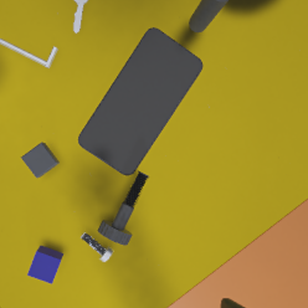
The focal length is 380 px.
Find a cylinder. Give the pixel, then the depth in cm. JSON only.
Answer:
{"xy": [211, 4], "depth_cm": 38.8}

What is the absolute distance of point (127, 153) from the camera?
441 mm

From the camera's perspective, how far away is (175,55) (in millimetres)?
451

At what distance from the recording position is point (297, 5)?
1.577 feet

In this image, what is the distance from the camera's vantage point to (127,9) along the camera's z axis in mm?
452

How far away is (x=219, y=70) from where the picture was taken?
1.531 ft

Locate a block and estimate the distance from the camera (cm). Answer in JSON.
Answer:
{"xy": [40, 159], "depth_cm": 40.8}

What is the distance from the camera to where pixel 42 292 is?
1.419 feet

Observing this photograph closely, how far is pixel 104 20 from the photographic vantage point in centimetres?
44.8

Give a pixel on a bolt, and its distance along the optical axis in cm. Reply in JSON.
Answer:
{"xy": [123, 215], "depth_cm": 42.1}

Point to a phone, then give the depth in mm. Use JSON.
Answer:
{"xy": [141, 102], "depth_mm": 445}
